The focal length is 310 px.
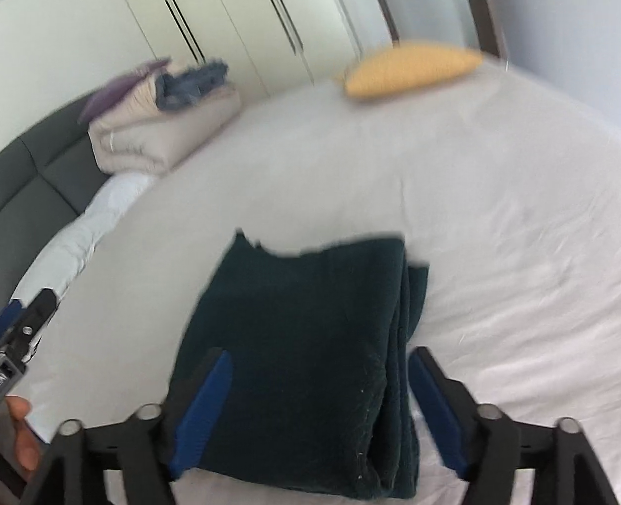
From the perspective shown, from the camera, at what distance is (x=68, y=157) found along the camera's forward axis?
4.003 ft

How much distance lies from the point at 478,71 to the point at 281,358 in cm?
102.9

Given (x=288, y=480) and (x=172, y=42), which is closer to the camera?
(x=288, y=480)

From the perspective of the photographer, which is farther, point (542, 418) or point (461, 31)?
point (461, 31)

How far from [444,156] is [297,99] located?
1.020 meters

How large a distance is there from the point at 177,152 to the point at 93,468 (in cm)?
138.7

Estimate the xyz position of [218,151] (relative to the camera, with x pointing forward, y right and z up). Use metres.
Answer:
(1.090, -0.357, 0.396)

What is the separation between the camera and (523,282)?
23.9 cm

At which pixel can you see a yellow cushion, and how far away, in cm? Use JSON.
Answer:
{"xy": [406, 68], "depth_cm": 69.7}

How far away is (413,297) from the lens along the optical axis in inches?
10.66

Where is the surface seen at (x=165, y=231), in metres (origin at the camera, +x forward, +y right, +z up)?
(0.706, -0.368, 0.056)

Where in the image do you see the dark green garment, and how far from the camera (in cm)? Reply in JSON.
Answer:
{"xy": [307, 353], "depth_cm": 26.1}

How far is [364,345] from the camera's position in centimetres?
23.2

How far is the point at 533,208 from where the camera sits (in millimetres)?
290

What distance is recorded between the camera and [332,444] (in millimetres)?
178

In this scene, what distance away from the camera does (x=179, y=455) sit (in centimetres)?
5.9

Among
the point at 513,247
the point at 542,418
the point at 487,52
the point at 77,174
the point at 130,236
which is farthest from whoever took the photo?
the point at 487,52

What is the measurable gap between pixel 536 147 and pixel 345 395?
0.468 meters

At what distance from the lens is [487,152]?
1.348 feet
